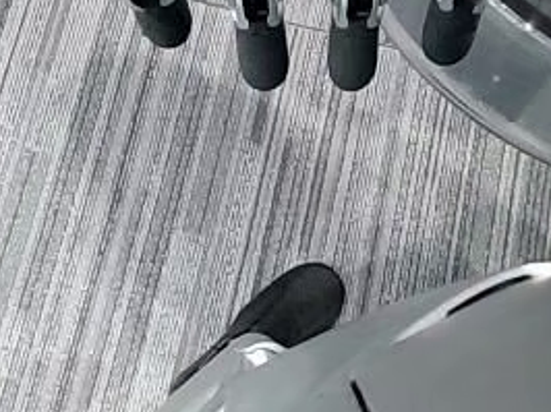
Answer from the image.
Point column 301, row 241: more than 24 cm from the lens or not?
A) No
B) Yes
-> B
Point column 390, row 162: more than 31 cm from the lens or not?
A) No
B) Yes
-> B
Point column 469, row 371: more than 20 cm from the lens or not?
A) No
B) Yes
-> A
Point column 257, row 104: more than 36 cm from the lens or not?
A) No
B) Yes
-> B
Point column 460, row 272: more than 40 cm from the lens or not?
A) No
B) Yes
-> B
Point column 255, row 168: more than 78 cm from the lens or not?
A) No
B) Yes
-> A
